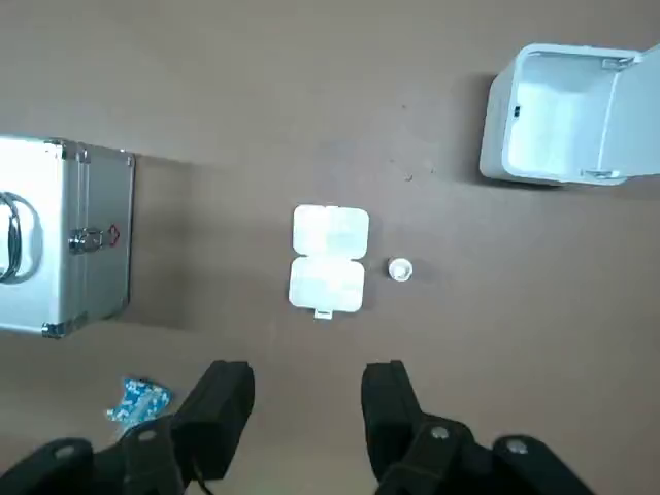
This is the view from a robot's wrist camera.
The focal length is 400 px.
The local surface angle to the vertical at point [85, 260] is 0°.
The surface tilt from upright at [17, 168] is 89°.
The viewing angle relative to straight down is 9°.
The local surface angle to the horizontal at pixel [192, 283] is 0°.
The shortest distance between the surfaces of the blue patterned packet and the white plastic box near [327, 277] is 26cm.
